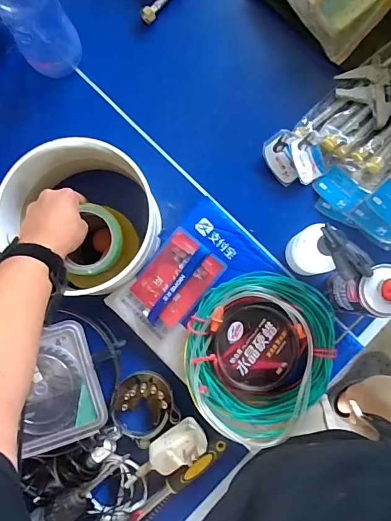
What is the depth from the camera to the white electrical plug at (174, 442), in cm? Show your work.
Opposite edges: (151, 468), (203, 430)
Physical size across the view ~ 9.6 cm
Apparent size = sqrt((203 - 151)**2 + (468 - 430)**2) = 64 px
Focal length ~ 390 px
Distance = focal length * physical size / apparent size = 390 * 9.6 / 64 = 58.5 cm
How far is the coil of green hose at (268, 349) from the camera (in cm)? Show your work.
Opposite edges: (260, 272), (260, 448)
Physical size across the view ~ 25.6 cm
Apparent size = 448 - 272 = 176 px
Distance = focal length * physical size / apparent size = 390 * 25.6 / 176 = 56.7 cm
